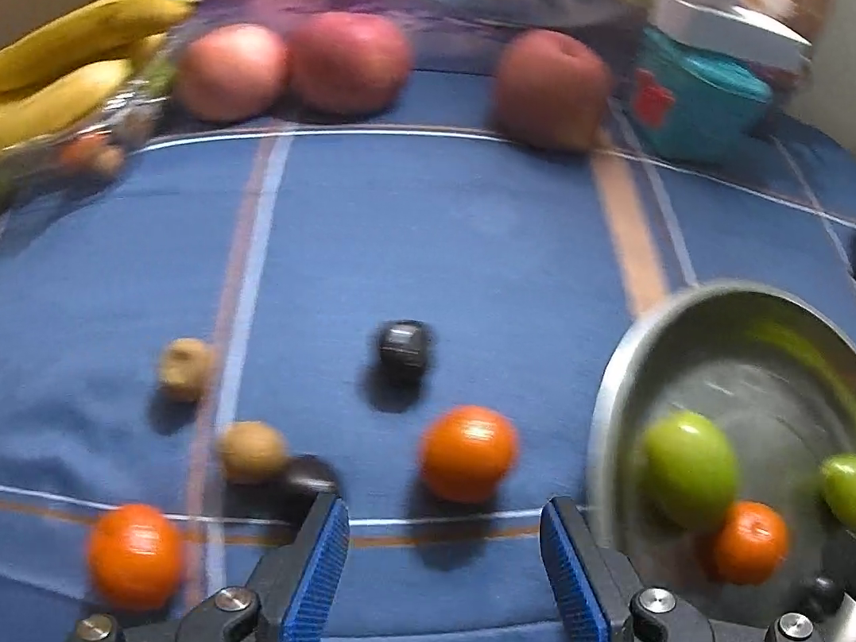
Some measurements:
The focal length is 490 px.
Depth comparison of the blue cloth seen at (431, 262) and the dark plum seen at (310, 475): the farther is the blue cloth.
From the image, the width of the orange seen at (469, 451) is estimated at 0.03m.
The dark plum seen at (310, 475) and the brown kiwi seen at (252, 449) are 0.02m apart.
